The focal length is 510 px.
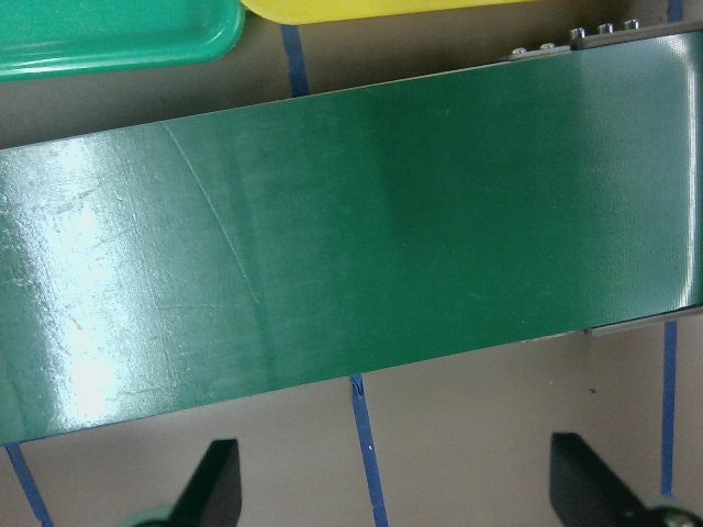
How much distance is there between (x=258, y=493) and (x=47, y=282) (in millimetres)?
222

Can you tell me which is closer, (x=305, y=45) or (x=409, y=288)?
(x=409, y=288)

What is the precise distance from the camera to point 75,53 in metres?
0.270

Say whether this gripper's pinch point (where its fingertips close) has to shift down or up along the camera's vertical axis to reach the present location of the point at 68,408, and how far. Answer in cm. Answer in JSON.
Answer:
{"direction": "down", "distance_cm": 2.1}

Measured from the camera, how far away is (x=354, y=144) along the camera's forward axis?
25.1cm

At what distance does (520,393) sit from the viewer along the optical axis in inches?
14.97

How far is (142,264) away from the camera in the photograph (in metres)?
0.259

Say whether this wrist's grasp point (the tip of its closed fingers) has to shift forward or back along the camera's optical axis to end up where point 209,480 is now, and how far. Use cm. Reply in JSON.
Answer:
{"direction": "back", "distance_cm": 3.9}

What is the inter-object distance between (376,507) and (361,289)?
21.6 centimetres

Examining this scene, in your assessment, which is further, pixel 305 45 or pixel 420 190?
pixel 305 45

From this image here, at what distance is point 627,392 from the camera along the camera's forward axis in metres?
0.389

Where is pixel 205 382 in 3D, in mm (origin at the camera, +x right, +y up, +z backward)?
(-81, -65, -279)

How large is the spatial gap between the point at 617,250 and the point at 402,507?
10.02 inches

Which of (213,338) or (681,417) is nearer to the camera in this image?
(213,338)

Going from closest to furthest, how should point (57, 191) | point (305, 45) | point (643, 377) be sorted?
point (57, 191)
point (305, 45)
point (643, 377)

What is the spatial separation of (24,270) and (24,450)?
17.5 cm

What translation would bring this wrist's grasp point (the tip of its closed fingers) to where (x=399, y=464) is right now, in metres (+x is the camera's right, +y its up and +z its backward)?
(0.023, -0.095, -0.227)

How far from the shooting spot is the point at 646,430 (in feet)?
1.317

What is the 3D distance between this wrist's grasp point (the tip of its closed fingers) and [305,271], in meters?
0.125

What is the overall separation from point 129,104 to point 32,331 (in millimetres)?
137

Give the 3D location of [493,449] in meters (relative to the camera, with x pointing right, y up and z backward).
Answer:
(0.107, -0.143, -0.392)

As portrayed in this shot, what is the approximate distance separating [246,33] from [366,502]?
340 mm

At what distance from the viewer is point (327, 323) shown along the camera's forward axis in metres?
0.276

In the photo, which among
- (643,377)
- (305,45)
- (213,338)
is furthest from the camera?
(643,377)

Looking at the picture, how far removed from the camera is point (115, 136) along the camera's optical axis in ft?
0.790

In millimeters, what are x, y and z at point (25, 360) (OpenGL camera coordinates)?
(-172, -51, -266)

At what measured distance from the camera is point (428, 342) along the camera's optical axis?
0.284m
